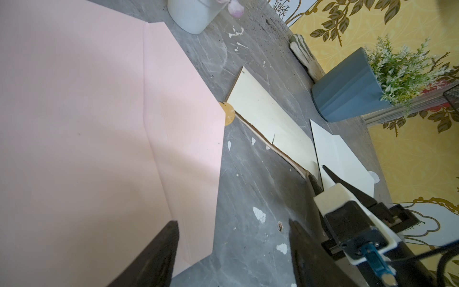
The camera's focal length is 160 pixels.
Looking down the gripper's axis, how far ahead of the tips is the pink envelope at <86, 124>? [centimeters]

4.2cm

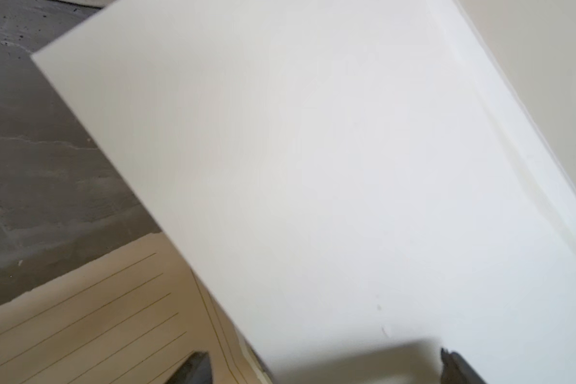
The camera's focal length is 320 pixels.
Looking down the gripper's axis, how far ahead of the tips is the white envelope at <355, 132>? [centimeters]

2.5cm

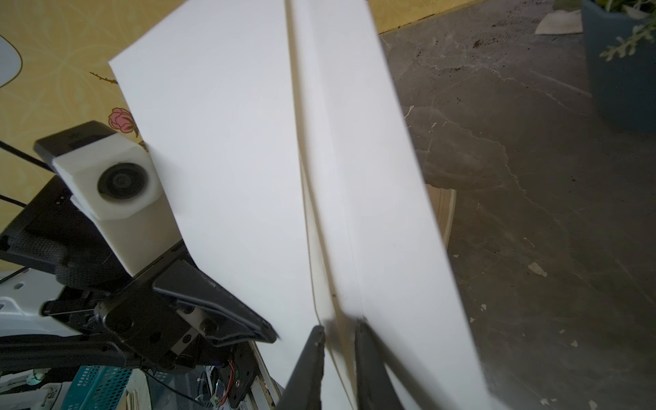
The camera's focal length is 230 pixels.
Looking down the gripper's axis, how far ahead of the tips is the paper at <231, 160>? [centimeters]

2.5cm

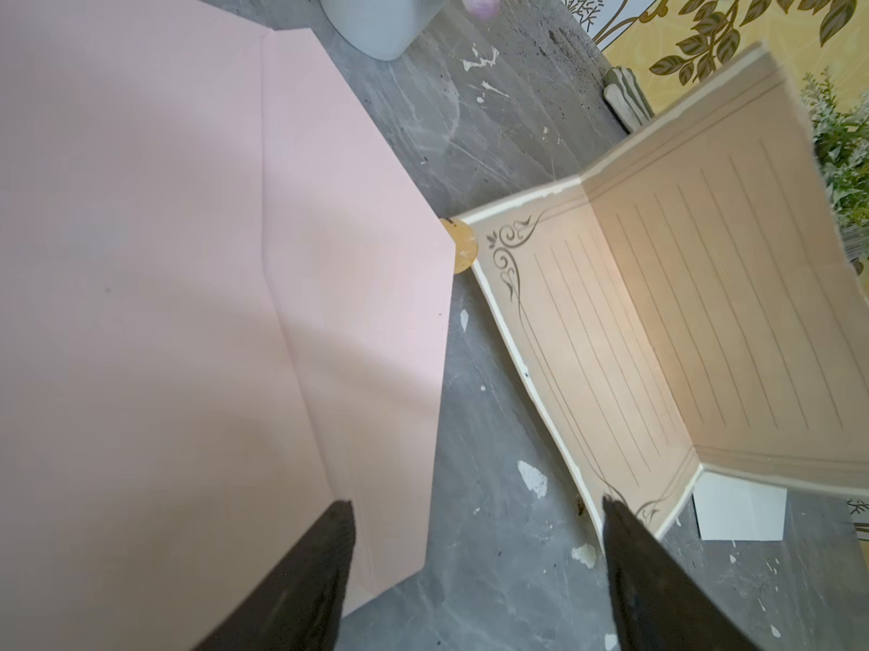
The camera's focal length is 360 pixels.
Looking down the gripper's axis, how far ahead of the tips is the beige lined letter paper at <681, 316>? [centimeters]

14.8cm

